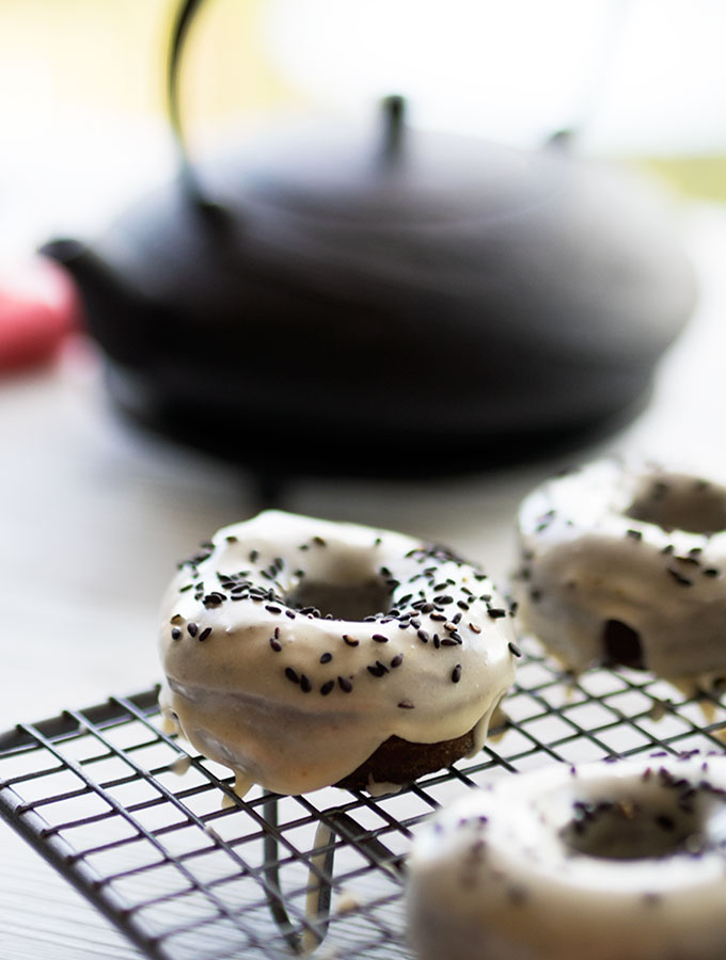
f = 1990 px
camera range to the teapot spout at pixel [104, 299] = 62.5 centimeters
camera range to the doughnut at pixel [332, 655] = 42.0 centimeters
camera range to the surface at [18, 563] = 61.8 centimeters
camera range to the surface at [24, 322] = 76.3 centimeters
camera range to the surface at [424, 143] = 64.4 centimeters
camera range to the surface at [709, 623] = 46.2 centimeters
